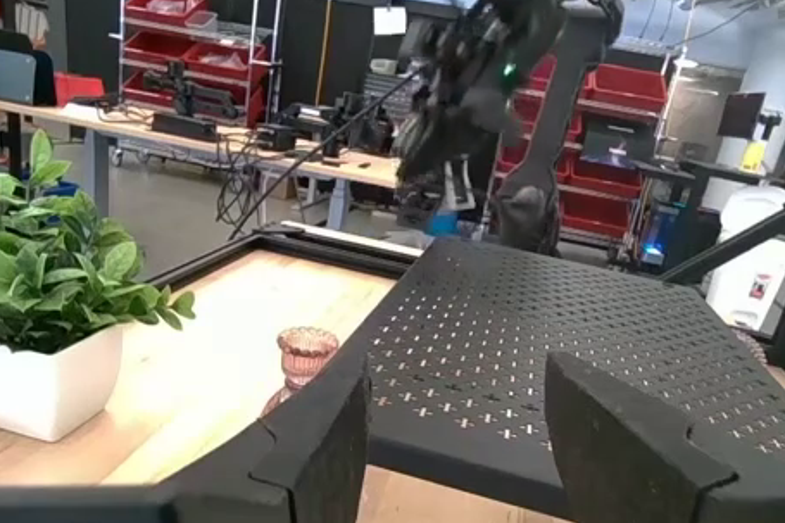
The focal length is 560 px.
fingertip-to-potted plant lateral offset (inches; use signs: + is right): -8.6
